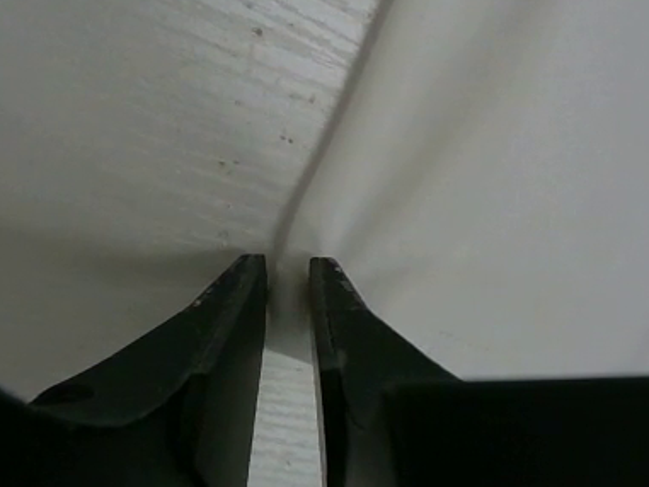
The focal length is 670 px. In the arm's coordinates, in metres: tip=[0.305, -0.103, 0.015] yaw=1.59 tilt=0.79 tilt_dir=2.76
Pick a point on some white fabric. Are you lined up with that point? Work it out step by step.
White fabric: at (591, 167)
Spot straight below the gripper: (274, 265)
Gap right in the picture: about 0.091 m
Gap up in the picture: about 0.019 m
Picture right, in the arm's axes = (cos(yaw), sin(yaw)) = (cos(1.59), sin(1.59)) = (-0.019, 1.000)
Picture up, in the arm's axes = (-sin(yaw), cos(yaw)) = (-1.000, -0.019)
Move = gap right * picture right + gap up * picture up = 0.091 * (-0.019, 1.000) + 0.019 * (-1.000, -0.019) = (-0.021, 0.091) m
New position = tip + move = (0.305, -0.103) + (-0.021, 0.091) = (0.284, -0.012) m
Length of the move = sqrt((-0.021)^2 + 0.091^2) = 0.093 m
Lined up (within 0.02 m)? 0.093 >= 0.02, so no
